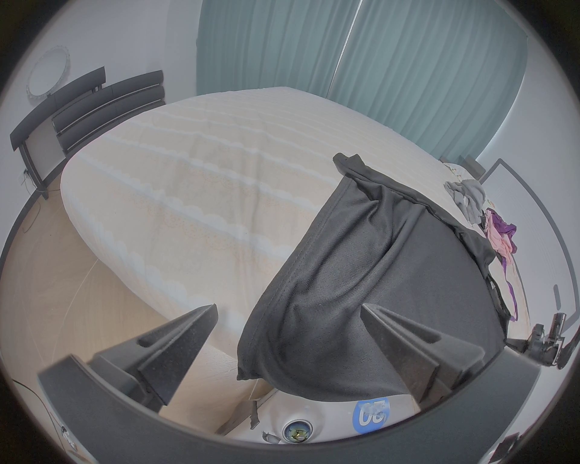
what depth is pixel [274, 116] at
Round it. Tell me briefly.
=> Its depth is about 0.37 meters.
If I drew a straight line from pixel [309, 275] to pixel [354, 133], how long would it be? Round it. Tell me briefly.
=> Somewhere around 0.53 meters.
Along the viewing direction, how far away is pixel [307, 227]? Round it. Tell me briefly.
=> The camera is 0.17 meters from pixel [307, 227].
